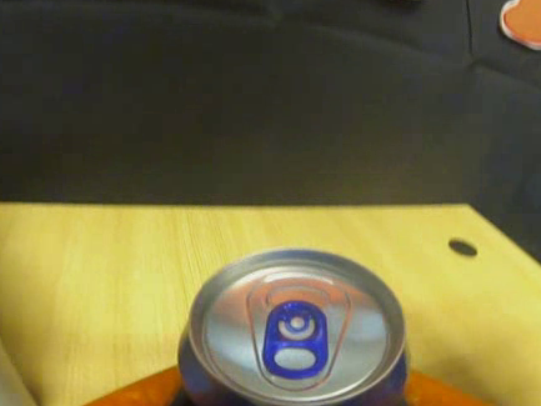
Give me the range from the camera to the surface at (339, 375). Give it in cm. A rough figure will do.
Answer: 9 cm.
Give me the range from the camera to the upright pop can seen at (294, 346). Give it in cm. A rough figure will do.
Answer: 9 cm.
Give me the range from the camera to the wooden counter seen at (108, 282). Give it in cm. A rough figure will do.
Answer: 41 cm.
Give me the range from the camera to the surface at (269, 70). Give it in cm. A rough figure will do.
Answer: 45 cm.
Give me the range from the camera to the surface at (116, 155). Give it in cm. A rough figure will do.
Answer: 48 cm.
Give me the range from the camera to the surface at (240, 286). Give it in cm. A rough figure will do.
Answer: 11 cm.
